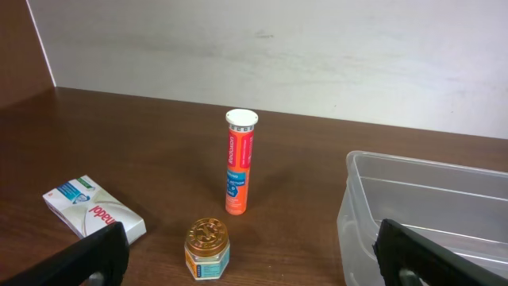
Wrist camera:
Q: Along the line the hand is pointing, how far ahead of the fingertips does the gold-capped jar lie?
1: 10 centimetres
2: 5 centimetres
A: 1
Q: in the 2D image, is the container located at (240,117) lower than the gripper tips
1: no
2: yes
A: 1
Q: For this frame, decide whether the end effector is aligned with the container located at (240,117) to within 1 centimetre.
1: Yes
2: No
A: 2
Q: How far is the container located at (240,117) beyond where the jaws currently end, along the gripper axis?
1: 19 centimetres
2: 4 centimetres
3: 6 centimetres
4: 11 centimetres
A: 1
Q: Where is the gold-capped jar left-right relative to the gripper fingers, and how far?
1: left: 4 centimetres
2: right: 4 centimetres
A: 1
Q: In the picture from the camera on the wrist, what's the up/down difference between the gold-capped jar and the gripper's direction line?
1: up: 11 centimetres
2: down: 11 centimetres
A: 2
